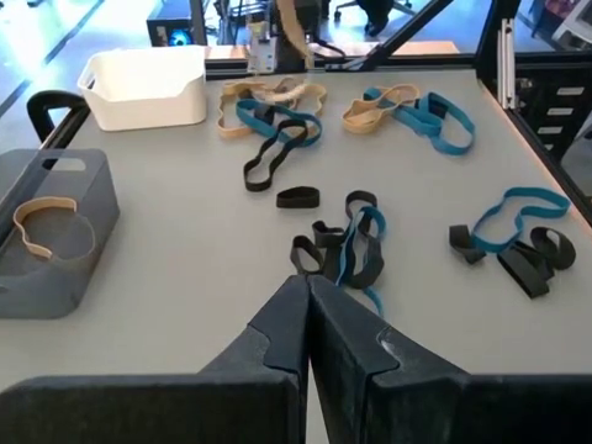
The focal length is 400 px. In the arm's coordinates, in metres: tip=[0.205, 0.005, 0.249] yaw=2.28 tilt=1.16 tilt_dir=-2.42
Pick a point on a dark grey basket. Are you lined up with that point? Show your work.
Dark grey basket: at (0, 283)
Where the gripper would land if it went straight down: below the picture
Gap right in the picture: about -0.255 m
Gap up in the picture: about 0.153 m
Picture right, in the arm's axes = (cos(yaw), sin(yaw)) = (cos(2.28), sin(2.28)) = (-0.651, 0.759)
Picture up, in the arm's axes = (-sin(yaw), cos(yaw)) = (-0.759, -0.651)
Move = gap right * picture right + gap up * picture up = -0.255 * (-0.651, 0.759) + 0.153 * (-0.759, -0.651) = (0.050, -0.293) m
New position = tip + move = (0.205, 0.005) + (0.050, -0.293) = (0.255, -0.288) m
Distance to move = sqrt(0.050^2 + (-0.293)^2) = 0.297 m
Lined up (within 0.02 m)? 0.297 >= 0.02, so no
